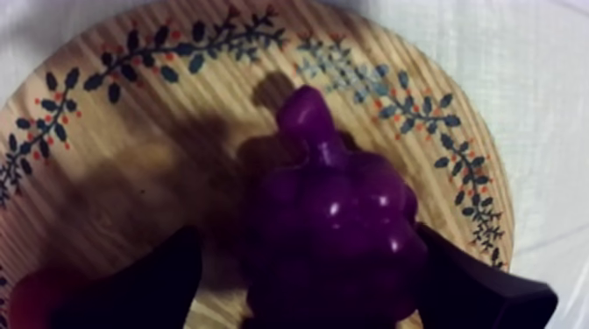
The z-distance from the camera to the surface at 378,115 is 139 mm.
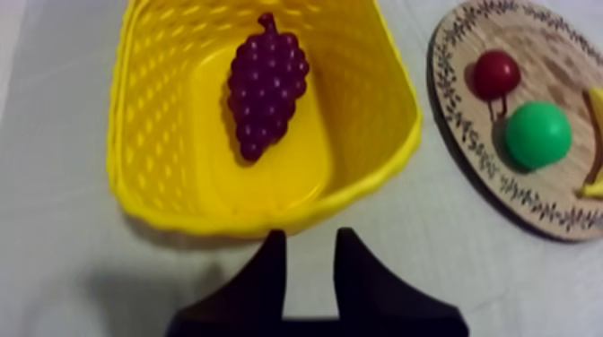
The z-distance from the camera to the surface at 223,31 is 326 mm.
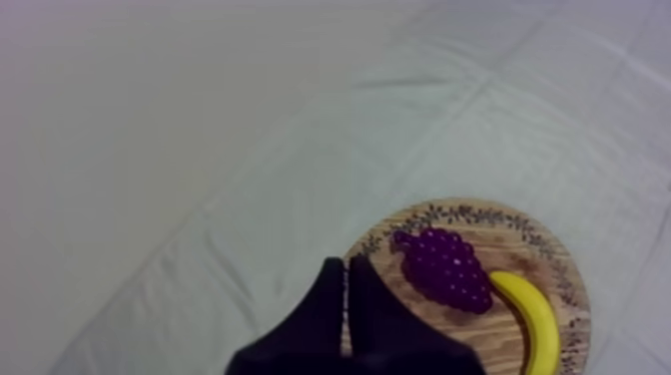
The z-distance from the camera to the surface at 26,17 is 269 mm.
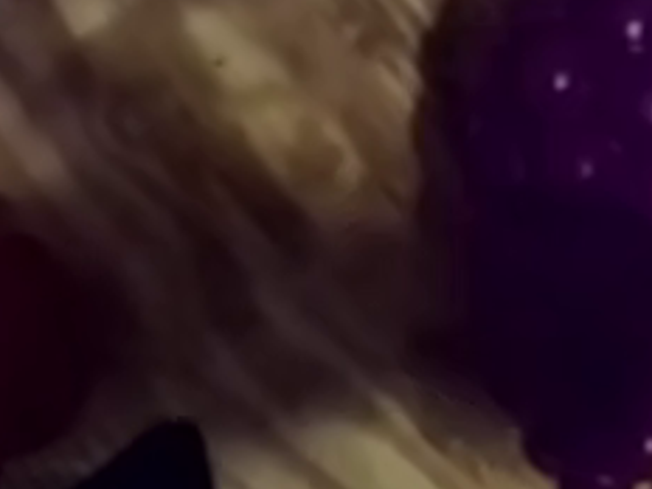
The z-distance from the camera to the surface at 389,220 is 242 mm.
